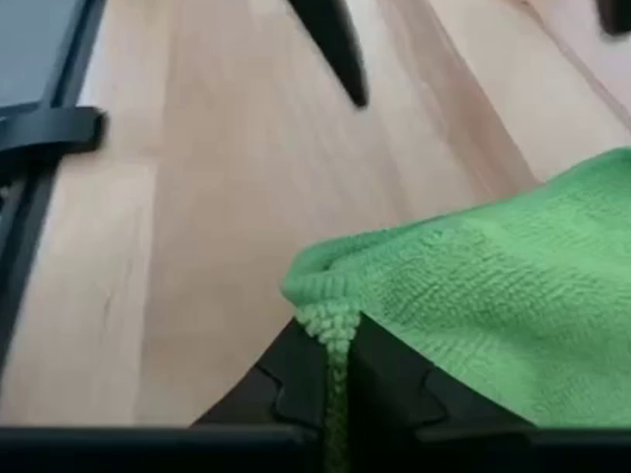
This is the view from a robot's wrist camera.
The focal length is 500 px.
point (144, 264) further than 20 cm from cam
No

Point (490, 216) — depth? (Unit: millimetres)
153 mm

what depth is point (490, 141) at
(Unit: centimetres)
20.0 cm

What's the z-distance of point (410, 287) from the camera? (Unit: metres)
0.129 m

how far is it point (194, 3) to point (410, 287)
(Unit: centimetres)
23.8 cm

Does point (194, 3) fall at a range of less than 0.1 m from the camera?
No

